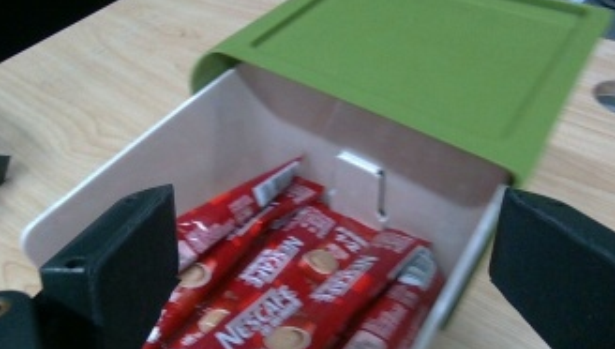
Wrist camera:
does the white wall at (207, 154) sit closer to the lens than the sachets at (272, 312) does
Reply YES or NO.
NO.
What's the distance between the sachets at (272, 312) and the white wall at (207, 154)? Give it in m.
I get 0.086 m.
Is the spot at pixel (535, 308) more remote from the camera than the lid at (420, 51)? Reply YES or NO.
NO.
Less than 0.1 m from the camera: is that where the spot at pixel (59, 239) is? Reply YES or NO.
NO.
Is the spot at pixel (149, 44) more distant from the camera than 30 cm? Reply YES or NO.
YES.
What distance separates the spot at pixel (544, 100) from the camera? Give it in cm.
15.1 cm, roughly.
